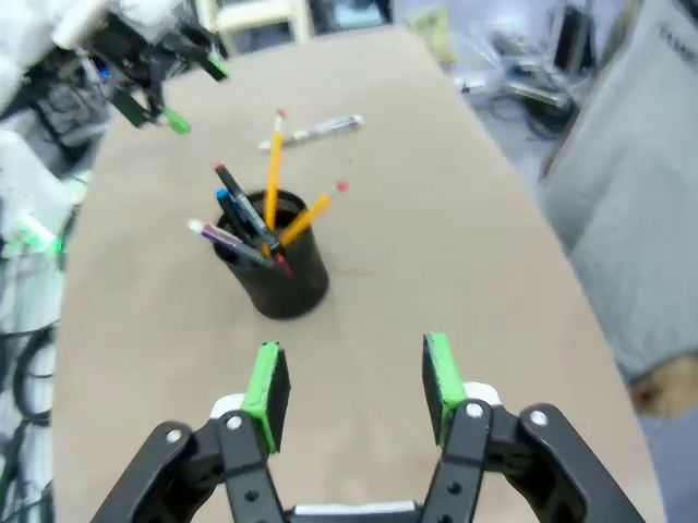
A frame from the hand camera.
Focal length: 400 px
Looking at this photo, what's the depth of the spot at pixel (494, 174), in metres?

0.436 metres.

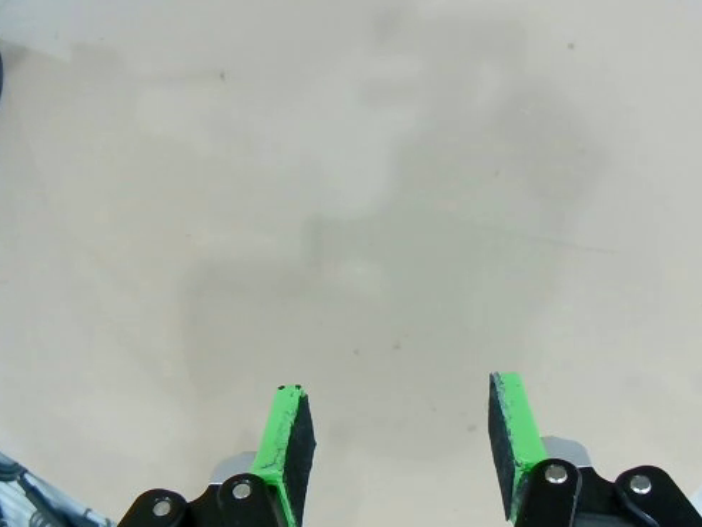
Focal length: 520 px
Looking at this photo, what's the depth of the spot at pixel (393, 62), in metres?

0.270 metres.

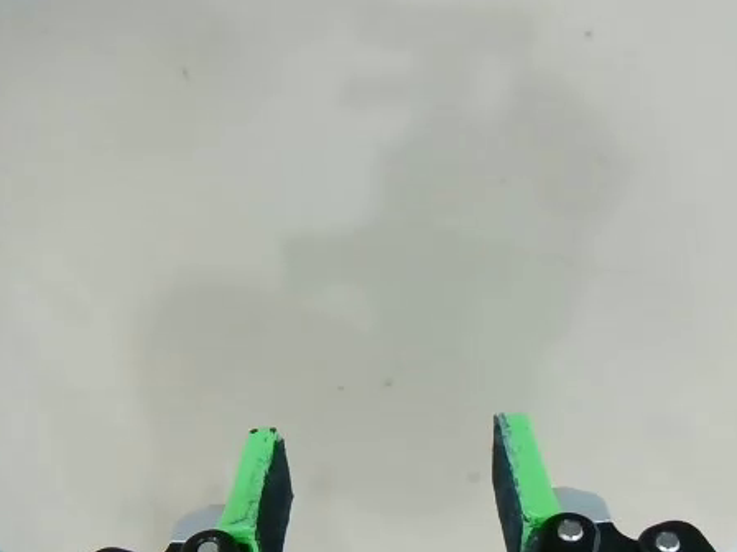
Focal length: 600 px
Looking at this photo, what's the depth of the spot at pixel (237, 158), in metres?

0.289 metres.

